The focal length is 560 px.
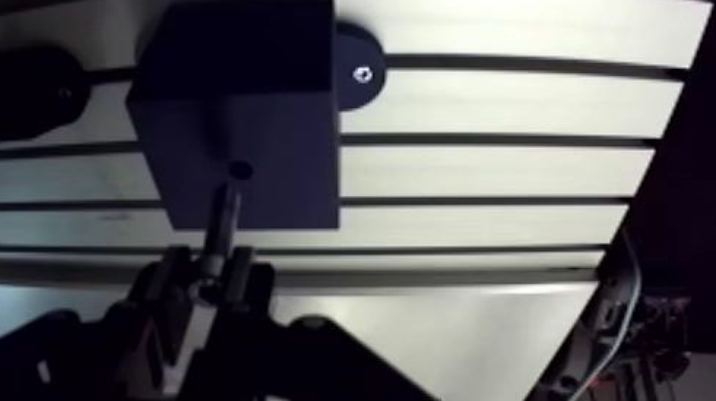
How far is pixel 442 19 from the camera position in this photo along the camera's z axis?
241 mm

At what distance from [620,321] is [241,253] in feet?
1.167

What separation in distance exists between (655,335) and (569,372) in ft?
6.636

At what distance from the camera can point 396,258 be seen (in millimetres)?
380

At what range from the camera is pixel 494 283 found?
388 mm

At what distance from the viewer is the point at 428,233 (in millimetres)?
356

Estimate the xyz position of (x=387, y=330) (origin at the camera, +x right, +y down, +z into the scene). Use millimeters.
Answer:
(24, 100, 429)

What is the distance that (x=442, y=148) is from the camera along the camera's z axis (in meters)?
0.301

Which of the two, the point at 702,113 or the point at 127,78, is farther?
the point at 702,113

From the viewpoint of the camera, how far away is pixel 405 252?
37.7 cm

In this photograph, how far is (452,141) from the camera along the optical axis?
0.985ft

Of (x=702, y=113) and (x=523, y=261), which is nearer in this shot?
(x=523, y=261)

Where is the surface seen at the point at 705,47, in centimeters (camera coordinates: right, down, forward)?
(98.8, -43.1, 132.0)

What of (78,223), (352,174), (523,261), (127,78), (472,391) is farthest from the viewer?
(472,391)

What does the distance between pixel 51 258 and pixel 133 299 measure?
0.294 m

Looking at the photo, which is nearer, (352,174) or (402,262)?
(352,174)

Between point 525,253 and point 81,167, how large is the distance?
297 millimetres

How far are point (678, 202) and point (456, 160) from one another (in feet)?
6.138

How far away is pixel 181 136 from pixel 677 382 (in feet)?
9.844

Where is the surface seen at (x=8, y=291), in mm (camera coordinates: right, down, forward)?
(-290, 76, 396)

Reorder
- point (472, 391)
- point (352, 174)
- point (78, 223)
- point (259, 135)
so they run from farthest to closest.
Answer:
point (472, 391), point (78, 223), point (352, 174), point (259, 135)

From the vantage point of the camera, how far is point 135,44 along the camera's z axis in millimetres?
247

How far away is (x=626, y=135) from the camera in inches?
11.49
